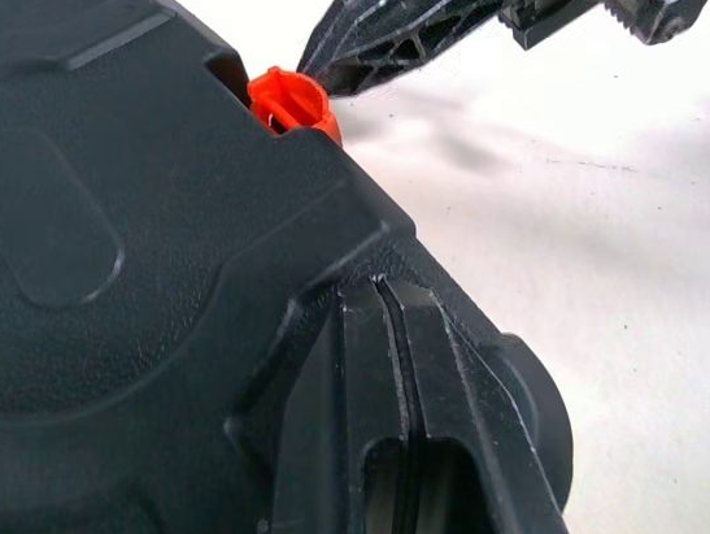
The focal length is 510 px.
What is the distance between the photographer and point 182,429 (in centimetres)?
8.4

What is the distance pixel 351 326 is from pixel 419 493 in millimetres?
25

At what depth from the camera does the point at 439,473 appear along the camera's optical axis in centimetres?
6.1

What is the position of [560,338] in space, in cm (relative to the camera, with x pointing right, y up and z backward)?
(6.2, -2.2, -15.6)

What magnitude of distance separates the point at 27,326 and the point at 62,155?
1.66 inches

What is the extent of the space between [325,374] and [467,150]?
0.469 ft

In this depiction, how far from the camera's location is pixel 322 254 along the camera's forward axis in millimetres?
106

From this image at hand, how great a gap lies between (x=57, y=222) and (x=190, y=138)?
34 millimetres

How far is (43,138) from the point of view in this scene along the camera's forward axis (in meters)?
0.114

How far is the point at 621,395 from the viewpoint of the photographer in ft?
0.482

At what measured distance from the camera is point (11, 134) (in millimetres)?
114

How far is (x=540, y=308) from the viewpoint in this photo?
0.528ft

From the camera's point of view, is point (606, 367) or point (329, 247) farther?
point (606, 367)

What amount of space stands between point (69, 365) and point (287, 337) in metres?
0.039

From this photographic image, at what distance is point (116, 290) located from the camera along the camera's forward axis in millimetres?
99

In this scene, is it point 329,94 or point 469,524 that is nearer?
point 469,524

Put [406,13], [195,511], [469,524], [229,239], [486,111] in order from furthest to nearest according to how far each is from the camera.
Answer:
[486,111]
[406,13]
[229,239]
[195,511]
[469,524]

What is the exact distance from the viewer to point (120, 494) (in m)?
0.078

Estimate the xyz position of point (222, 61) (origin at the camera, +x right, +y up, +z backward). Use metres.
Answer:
(-0.034, 0.053, -0.130)

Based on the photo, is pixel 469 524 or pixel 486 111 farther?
pixel 486 111

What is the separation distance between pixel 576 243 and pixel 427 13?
0.089 meters

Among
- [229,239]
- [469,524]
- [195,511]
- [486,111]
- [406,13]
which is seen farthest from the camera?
[486,111]

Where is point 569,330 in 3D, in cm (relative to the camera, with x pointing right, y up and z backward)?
(6.5, -2.0, -15.7)
